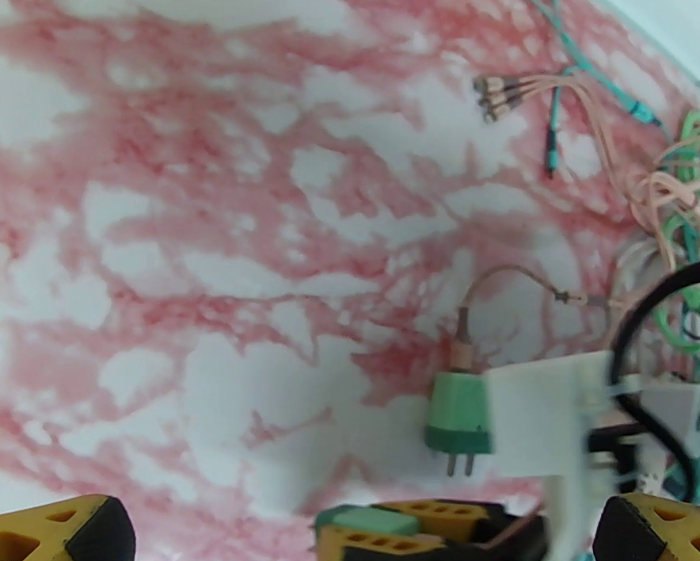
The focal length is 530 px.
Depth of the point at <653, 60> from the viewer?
It's roughly 0.430 m from the lens.
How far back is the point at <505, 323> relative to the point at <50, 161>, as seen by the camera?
Around 0.093 m, I think.
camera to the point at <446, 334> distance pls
0.315 m or so.
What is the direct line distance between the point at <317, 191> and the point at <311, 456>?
I get 0.145 m.
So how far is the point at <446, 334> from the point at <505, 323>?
Close to 0.045 m.
